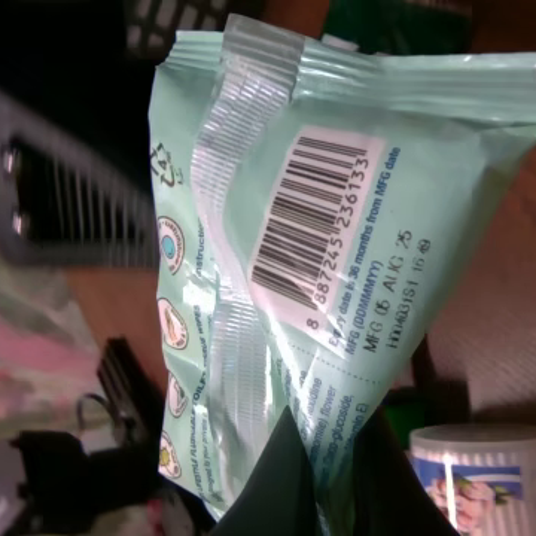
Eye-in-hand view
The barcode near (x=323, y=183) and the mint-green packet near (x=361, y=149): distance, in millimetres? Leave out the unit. 8
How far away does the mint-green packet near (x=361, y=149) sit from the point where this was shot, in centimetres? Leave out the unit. 7.3
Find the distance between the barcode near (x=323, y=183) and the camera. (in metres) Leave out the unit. 0.077
